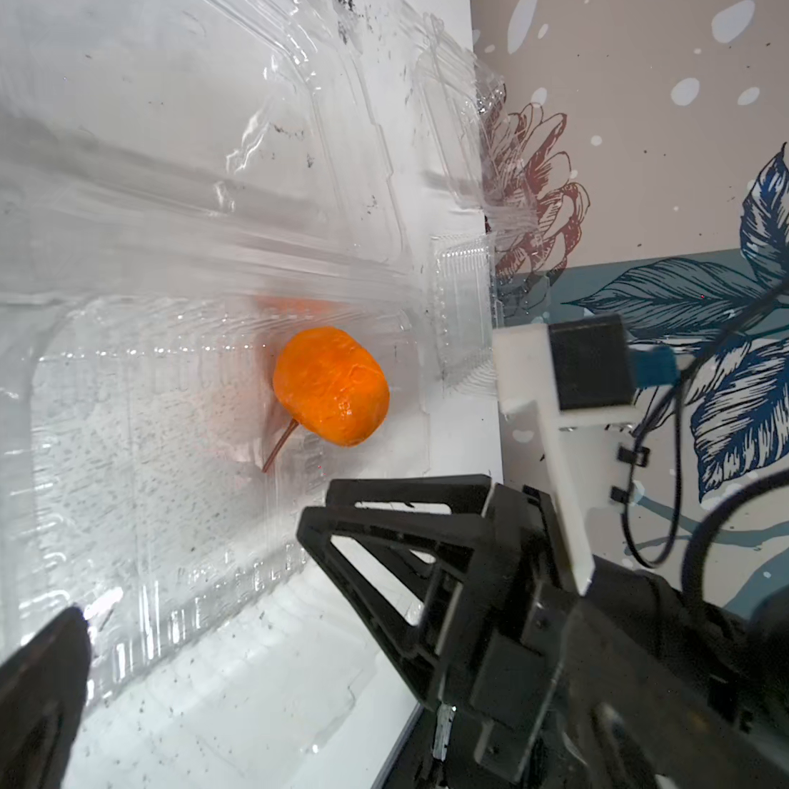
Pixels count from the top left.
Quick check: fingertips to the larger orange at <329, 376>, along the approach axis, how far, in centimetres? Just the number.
12.9
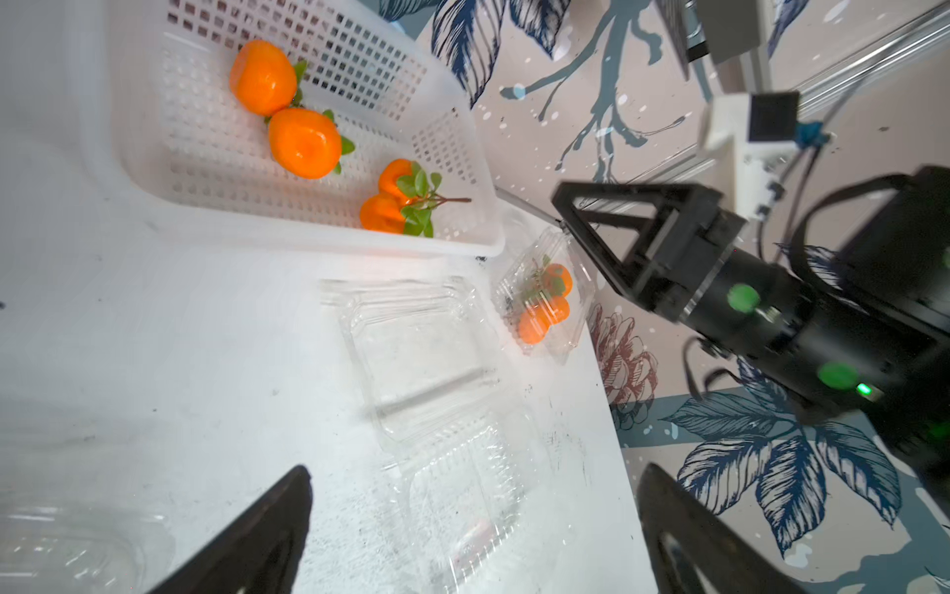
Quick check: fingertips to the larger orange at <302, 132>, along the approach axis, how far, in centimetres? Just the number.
27.4
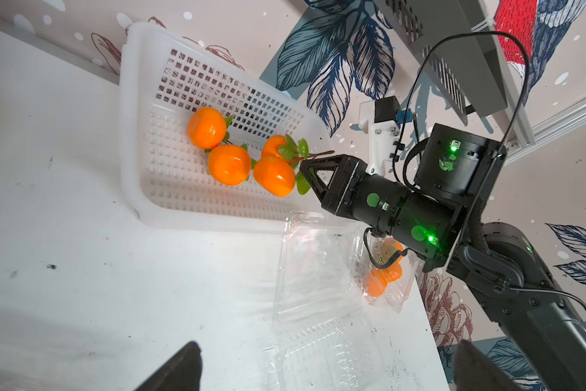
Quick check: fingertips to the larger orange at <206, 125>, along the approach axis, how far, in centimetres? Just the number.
32.9
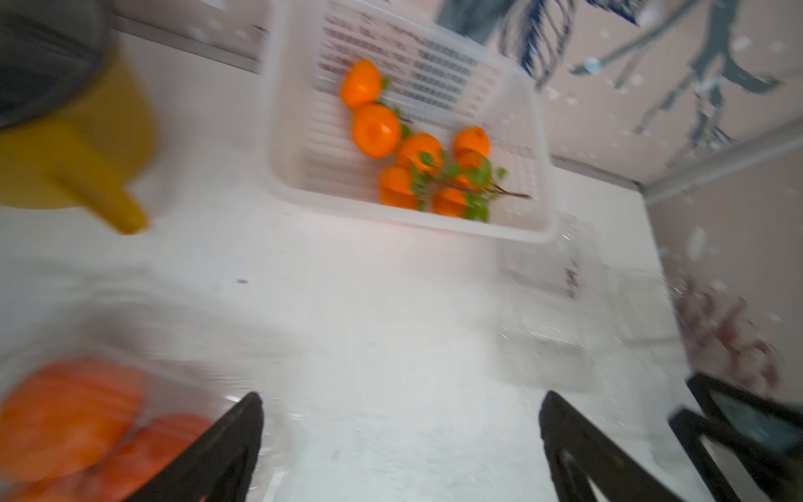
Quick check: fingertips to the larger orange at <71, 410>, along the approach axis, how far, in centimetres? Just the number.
5.5
